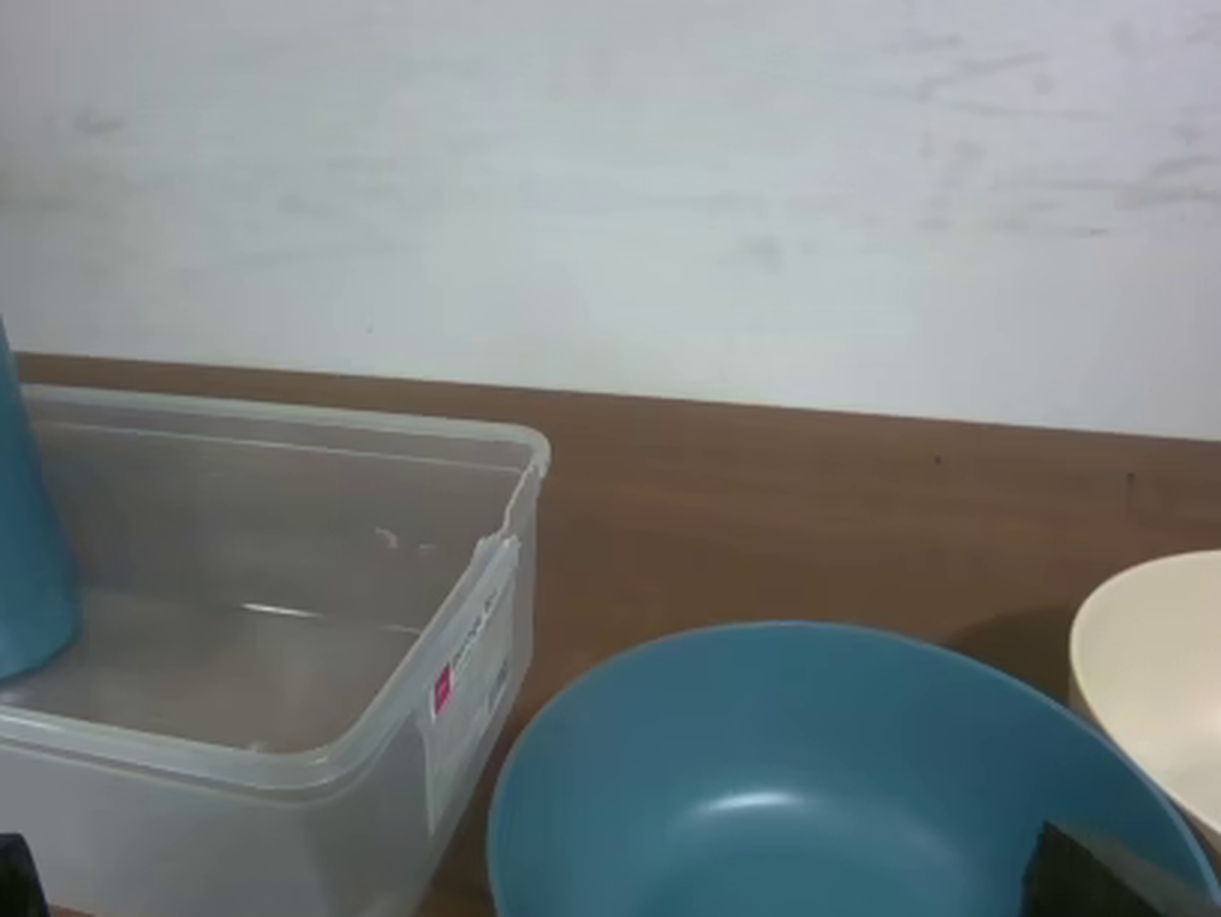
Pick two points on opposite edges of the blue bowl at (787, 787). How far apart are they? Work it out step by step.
True span ≈ 16.5 cm
Edge pixels: (489, 847), (1198, 847)
Span in pixels = 1198 - 489 = 709 px
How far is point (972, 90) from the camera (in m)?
0.495
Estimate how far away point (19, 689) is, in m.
0.402
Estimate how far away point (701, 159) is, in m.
0.551
